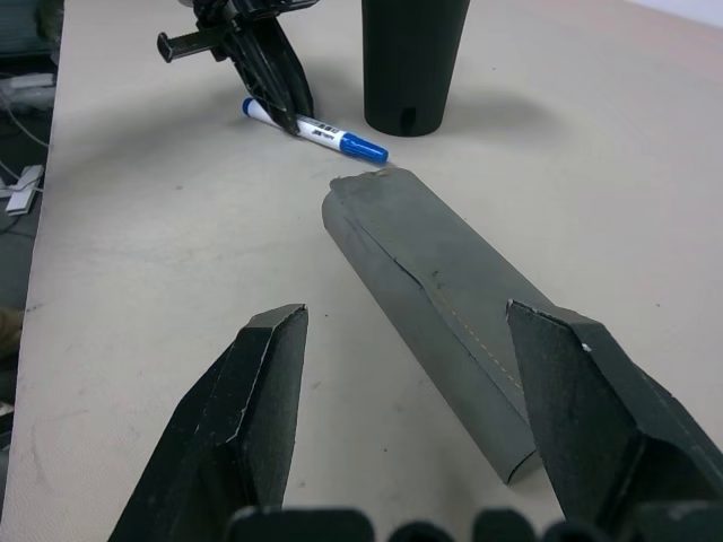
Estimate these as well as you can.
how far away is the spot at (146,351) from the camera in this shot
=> It's about 6 inches away.
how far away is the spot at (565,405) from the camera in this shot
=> It's about 3 inches away.
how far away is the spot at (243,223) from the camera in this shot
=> It's about 8 inches away.
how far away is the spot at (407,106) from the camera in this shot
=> It's about 10 inches away.
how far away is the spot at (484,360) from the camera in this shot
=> It's about 5 inches away.
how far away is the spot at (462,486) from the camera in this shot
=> It's about 5 inches away.
